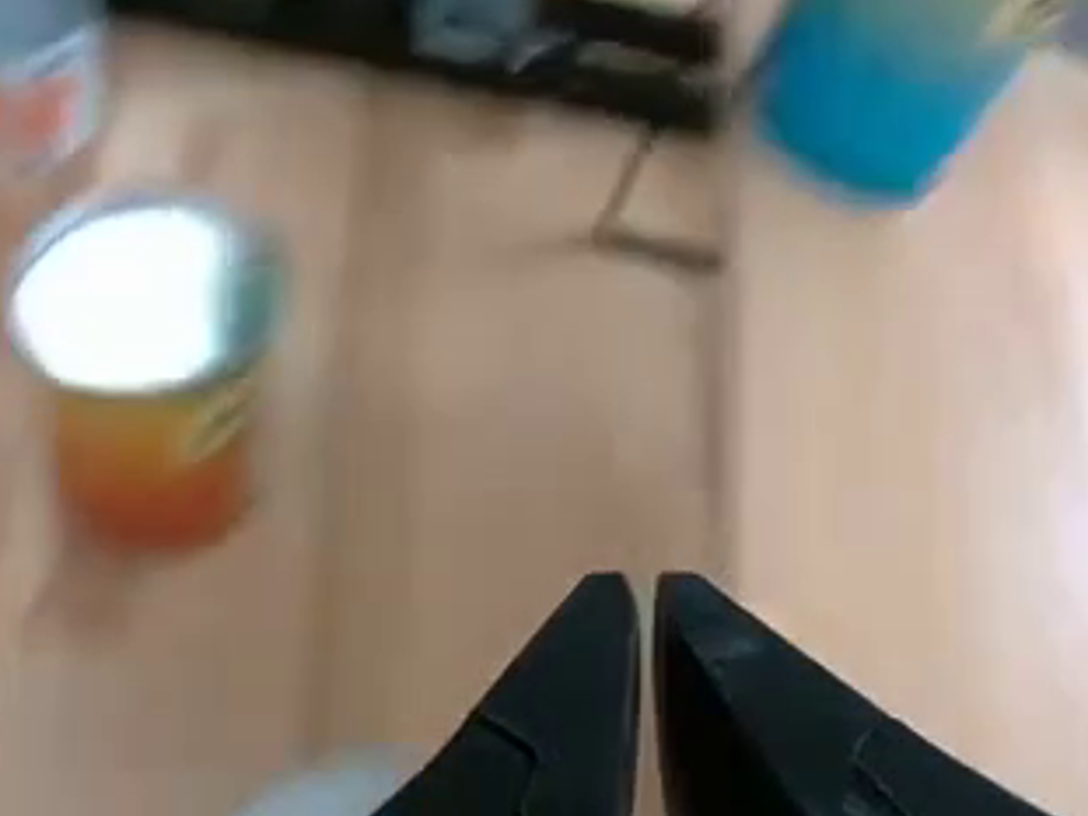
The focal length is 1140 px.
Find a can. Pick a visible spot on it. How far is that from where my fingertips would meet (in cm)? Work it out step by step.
Where the fingertips would meet: at (664, 643), depth: about 10.9 cm
Can: at (148, 285), depth: about 29.7 cm
Ahead = object depth - fingertip depth = 29.7 - 10.9 = 18.8 cm
Right of the fingertips: about -11.7 cm
Down from the fingertips: about -6.1 cm
Straight-line distance = sqrt(ahead^2 + right^2 + down^2) = sqrt(18.8^2 + (-11.7)^2 + (-6.1)^2) = 23.0 cm
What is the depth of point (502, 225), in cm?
48.4
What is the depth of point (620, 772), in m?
0.069
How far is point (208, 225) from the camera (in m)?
0.314
